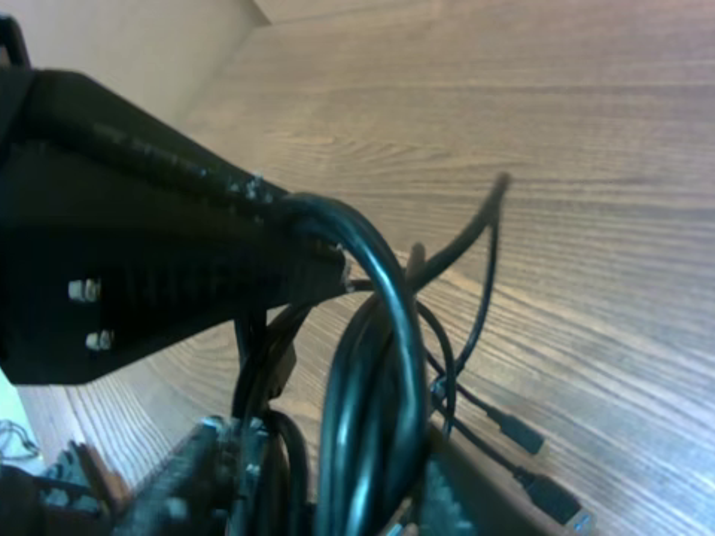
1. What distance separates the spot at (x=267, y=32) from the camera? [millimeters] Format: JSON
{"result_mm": 947}
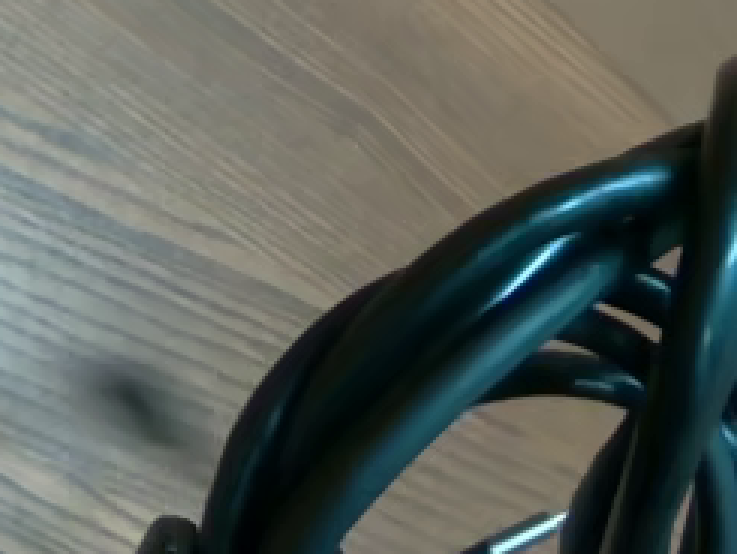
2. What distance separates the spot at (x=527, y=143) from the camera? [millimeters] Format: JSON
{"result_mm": 569}
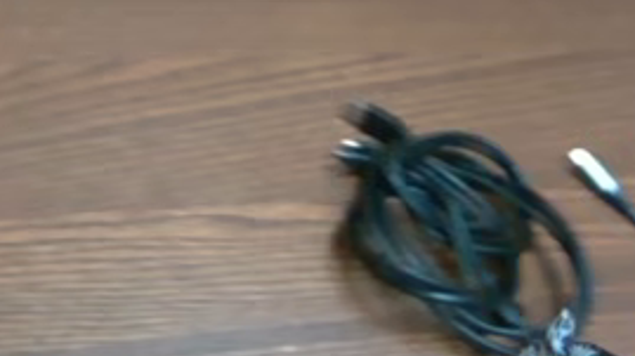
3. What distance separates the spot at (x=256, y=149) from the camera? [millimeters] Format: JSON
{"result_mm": 438}
